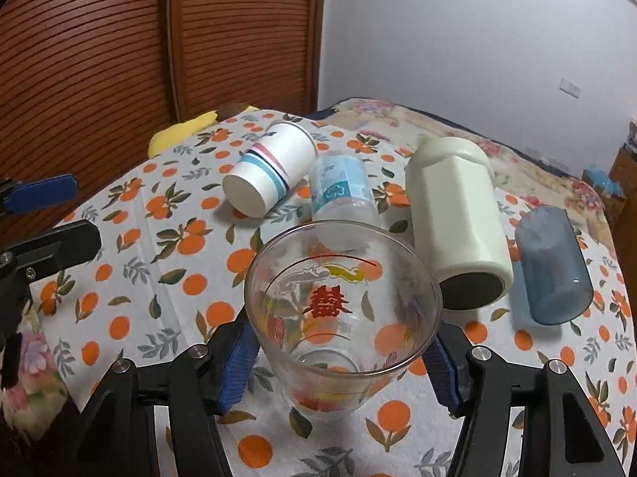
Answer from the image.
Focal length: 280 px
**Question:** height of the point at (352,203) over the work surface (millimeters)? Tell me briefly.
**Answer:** Relative to the work surface, the height of the point at (352,203) is 52 mm.

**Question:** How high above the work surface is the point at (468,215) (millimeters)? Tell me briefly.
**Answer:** Relative to the work surface, the height of the point at (468,215) is 71 mm.

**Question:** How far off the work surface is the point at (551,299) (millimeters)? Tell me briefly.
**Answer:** Relative to the work surface, the height of the point at (551,299) is 37 mm.

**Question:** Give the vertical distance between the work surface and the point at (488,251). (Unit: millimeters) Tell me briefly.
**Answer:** The point at (488,251) is 66 mm above the work surface.

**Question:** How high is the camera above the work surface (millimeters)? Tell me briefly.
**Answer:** The camera is 178 mm above the work surface.

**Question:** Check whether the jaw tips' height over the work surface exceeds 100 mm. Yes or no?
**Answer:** no

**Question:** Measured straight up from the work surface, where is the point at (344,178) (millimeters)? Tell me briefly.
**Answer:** Measured up from the work surface, the point at (344,178) is at 54 mm.

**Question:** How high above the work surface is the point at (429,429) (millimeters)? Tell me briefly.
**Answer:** Relative to the work surface, the height of the point at (429,429) is 0 mm.

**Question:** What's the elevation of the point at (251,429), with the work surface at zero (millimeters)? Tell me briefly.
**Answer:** Relative to the work surface, the height of the point at (251,429) is 0 mm.

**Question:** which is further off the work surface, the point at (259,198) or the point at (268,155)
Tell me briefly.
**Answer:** The one that's higher is the point at (268,155).

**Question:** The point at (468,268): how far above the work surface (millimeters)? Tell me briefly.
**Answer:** Relative to the work surface, the height of the point at (468,268) is 59 mm.

